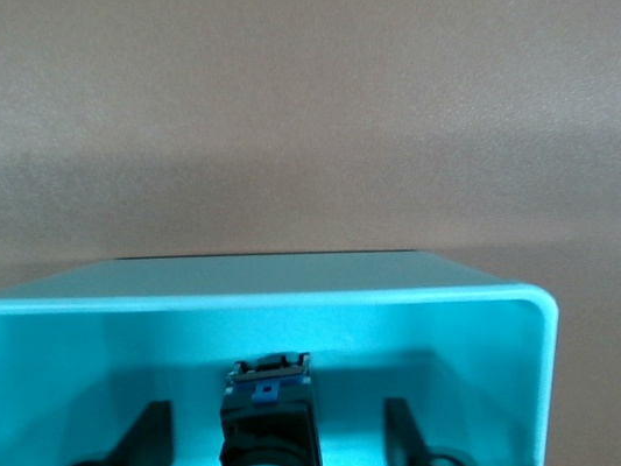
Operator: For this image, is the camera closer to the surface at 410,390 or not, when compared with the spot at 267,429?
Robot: no
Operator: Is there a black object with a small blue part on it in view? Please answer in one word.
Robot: Yes
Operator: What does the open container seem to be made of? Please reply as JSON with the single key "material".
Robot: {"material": "plastic"}
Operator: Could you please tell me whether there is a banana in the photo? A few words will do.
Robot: No, there isn't.
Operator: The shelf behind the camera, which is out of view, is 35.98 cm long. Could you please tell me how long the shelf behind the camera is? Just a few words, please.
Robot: 35.98 cm
